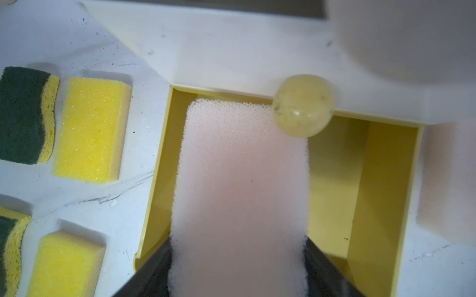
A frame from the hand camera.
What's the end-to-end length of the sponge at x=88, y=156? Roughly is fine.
113 millimetres
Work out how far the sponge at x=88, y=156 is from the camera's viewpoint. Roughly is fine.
194 millimetres
